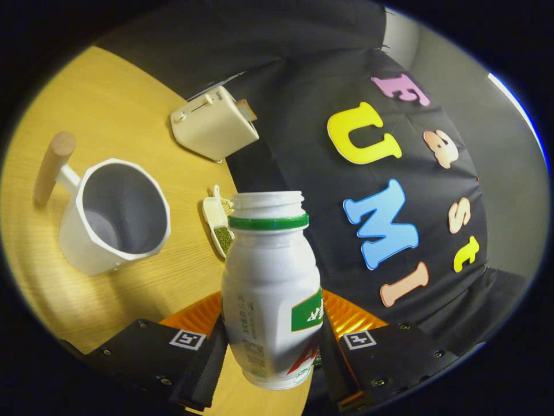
Of the bottle at (272, 289) and point (229, 145), which sits deeper in the scene? Tell me briefly.
Comparing point (229, 145) and the bottle at (272, 289), the more distant object is point (229, 145).
Estimate the camera's range to point (210, 84). Tell me briefly.
The z-distance from the camera to point (210, 84) is 62.8 centimetres.
the camera and point (422, 284) less than 110 centimetres apart? (Y/N)
Y
closer one? point (330, 353) / point (356, 127)
Tell me briefly.
Between point (330, 353) and point (356, 127), the lens is nearest to point (330, 353).
So how far away from us is point (407, 316) in this picture? Tell me briefly.
Point (407, 316) appears at a camera distance of 59.6 centimetres.
From this vantage point, how far off is point (281, 115)? Tell me briefly.
Relative to the camera, point (281, 115) sits at a depth of 68.3 centimetres.
